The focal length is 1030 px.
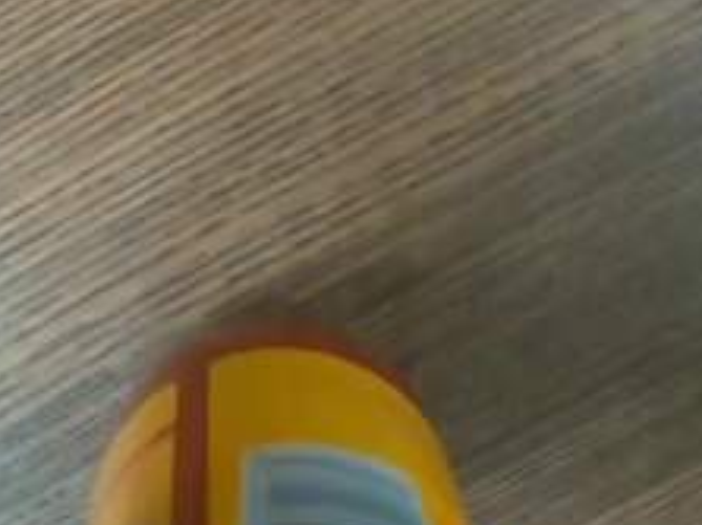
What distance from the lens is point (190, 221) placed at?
0.682ft

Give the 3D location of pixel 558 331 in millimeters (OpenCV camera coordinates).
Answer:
(44, 15, 217)

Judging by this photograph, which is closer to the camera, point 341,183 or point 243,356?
point 243,356

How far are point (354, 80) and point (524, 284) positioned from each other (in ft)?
0.18

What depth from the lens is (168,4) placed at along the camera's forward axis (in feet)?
0.66

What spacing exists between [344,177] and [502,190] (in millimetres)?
33

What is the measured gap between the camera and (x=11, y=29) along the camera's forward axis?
0.658 feet

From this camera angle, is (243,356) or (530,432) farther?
(530,432)

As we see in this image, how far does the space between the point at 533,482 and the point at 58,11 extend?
139 millimetres

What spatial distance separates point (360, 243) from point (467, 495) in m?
0.06

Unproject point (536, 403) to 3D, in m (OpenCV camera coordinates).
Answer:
(0.039, 0.030, 0.219)

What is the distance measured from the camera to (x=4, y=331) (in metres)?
0.21

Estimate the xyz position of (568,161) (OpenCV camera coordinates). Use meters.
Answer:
(0.045, -0.021, 0.213)

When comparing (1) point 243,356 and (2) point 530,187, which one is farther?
(2) point 530,187

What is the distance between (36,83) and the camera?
20.2cm

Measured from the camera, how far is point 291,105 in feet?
0.68

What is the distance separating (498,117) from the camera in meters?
0.21

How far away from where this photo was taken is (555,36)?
0.21 meters

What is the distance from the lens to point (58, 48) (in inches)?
7.94
